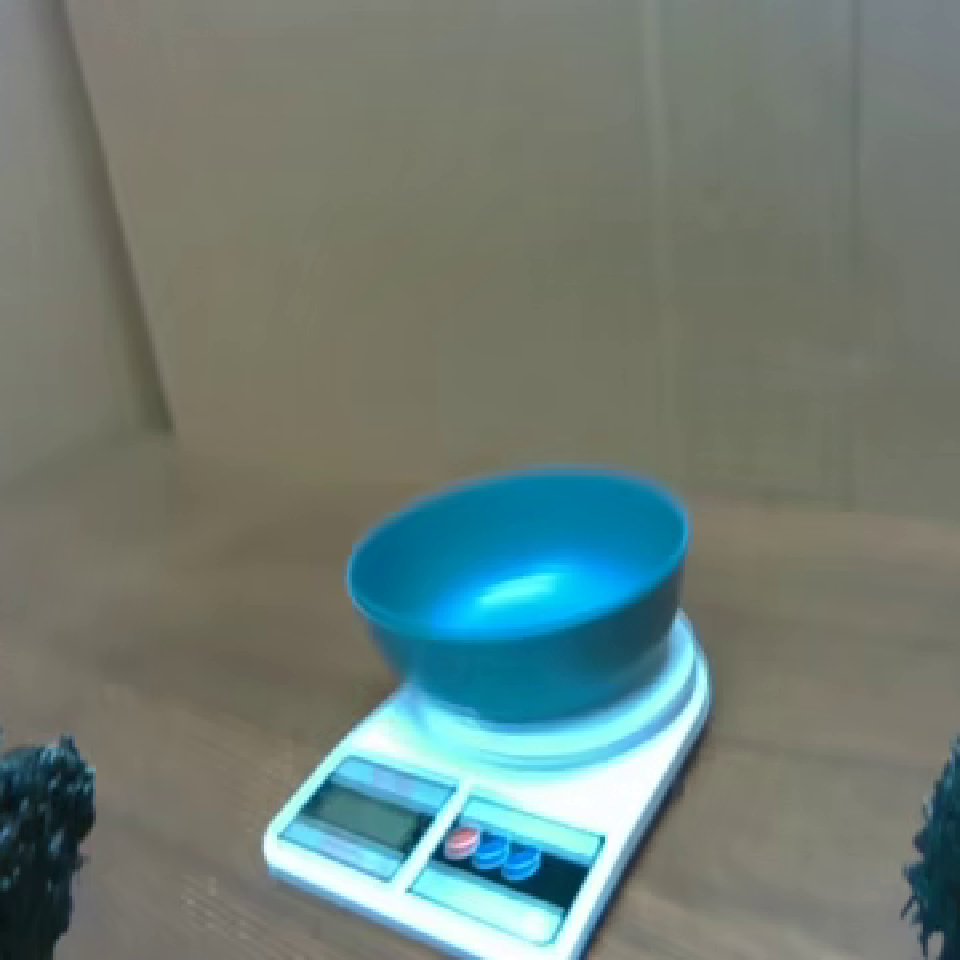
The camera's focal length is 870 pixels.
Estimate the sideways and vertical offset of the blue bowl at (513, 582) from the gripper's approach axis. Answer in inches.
Aligning the claw with the blue bowl at (513, 582) in gripper coordinates takes 0.1 inches to the left and 7.3 inches down.
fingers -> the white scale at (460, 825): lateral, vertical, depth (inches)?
Looks like 1.0 inches to the left, 8.5 inches down and 7.9 inches forward.
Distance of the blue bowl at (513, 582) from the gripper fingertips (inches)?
My estimate: 15.5 inches.
